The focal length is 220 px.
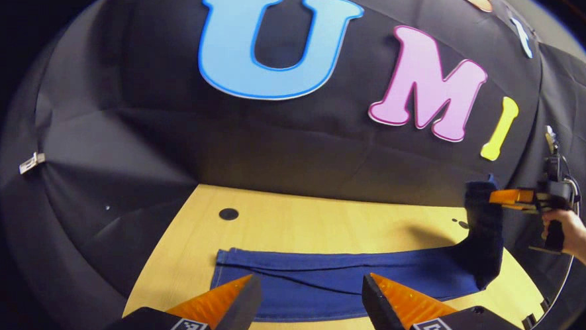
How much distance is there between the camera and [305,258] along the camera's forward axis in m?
0.434

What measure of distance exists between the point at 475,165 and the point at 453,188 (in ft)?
0.450

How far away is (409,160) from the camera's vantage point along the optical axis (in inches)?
22.51

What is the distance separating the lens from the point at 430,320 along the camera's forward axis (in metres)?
0.058

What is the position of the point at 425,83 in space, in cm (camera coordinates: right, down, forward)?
(32.5, -24.4, 42.4)

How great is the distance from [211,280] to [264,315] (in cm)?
13.3

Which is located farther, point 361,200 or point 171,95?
point 361,200

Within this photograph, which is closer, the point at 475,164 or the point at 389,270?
the point at 389,270

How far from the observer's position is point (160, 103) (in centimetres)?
43.6

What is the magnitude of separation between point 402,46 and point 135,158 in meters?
0.777

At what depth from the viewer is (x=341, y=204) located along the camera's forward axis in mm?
667

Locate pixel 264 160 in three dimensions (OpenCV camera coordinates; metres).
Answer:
(-0.077, -0.016, 0.570)

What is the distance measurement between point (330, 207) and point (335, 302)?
352 mm

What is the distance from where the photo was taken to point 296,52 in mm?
377

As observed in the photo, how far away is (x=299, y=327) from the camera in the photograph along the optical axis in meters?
0.267

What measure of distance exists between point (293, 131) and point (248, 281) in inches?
16.77

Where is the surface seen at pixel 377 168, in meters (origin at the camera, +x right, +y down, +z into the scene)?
(0.250, 0.009, 0.591)

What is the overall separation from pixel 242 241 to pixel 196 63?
1.564ft

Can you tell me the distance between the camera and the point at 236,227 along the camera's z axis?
50.8 centimetres

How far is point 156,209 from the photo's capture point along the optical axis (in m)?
0.579

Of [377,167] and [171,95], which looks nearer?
[171,95]
